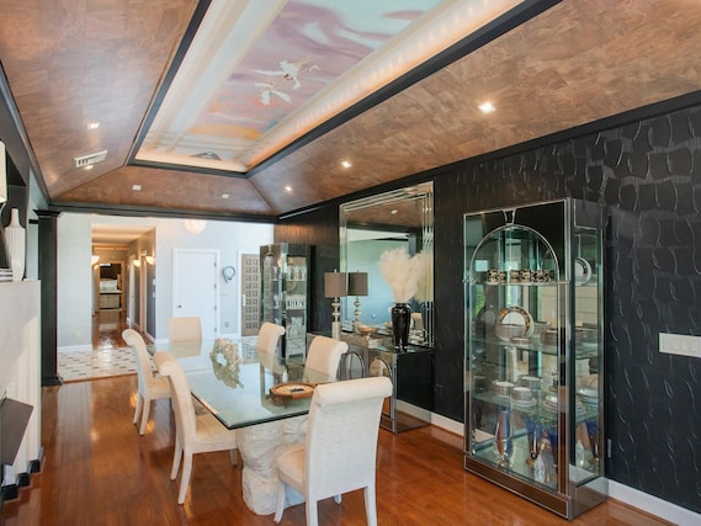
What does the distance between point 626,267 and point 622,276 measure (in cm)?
6

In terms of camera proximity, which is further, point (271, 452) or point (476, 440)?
point (476, 440)

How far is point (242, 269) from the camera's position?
10.3 metres

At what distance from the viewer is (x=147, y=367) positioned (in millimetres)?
3991

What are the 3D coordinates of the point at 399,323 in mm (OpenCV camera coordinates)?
(487, 603, 4471)

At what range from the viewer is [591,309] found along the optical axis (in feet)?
9.93

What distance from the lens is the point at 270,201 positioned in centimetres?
700

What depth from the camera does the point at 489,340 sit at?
343 centimetres

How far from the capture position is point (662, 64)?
8.14 feet

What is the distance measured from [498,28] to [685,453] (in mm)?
2675

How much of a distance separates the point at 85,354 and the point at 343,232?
579 cm

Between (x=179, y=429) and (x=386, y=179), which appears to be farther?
(x=386, y=179)

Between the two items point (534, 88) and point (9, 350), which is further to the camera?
point (534, 88)

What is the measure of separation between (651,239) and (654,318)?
0.49m

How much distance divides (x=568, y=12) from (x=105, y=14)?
2.24 meters

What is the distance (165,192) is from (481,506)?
550 centimetres

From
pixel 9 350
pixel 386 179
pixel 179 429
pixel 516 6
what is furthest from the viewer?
pixel 386 179

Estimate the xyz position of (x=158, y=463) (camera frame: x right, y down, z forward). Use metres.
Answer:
(-1.52, 1.58, 3.46)

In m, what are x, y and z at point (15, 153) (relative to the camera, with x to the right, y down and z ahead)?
(-2.17, -0.71, 2.81)

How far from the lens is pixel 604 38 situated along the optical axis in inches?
94.1

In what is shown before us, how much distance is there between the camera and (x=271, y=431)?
280 cm

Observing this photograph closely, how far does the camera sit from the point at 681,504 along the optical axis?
2.69 m

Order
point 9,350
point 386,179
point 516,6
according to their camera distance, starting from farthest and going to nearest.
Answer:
point 386,179 → point 516,6 → point 9,350
